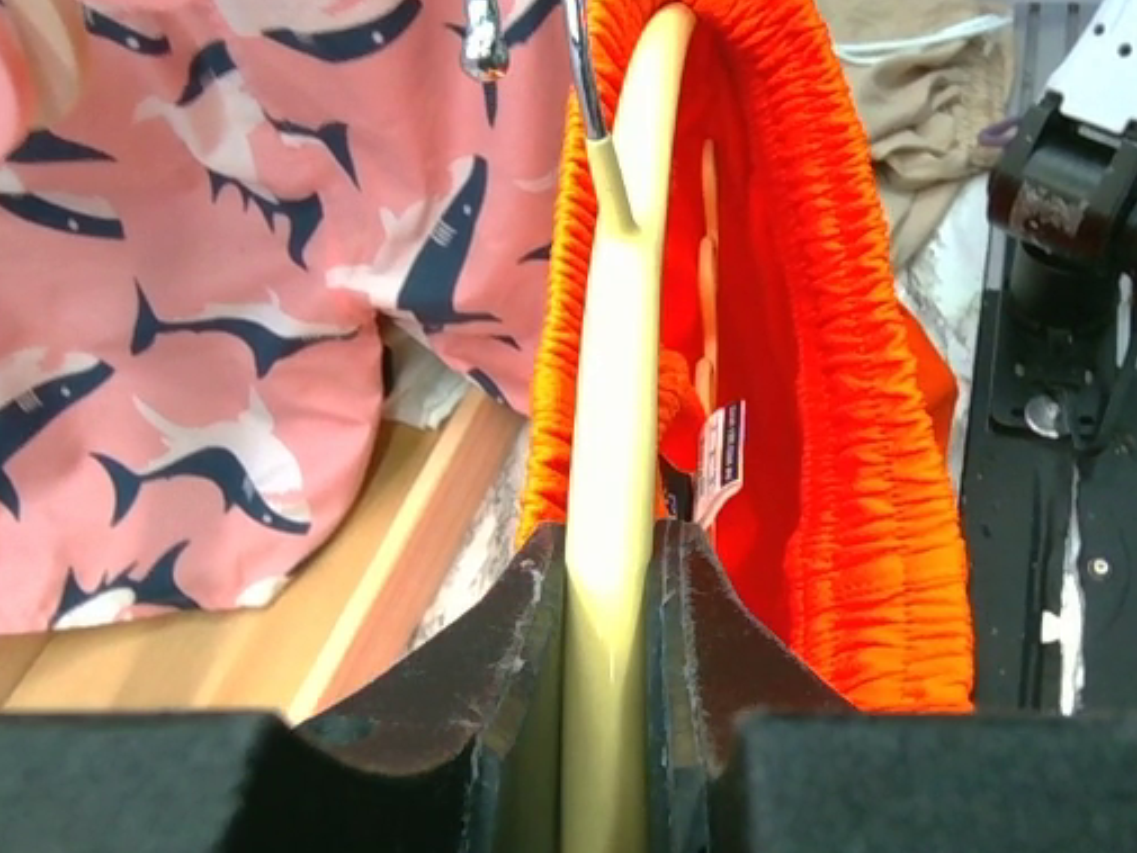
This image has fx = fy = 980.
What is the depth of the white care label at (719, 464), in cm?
25.4
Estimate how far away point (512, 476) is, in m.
0.609
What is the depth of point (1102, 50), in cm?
48.4
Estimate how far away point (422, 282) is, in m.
0.509
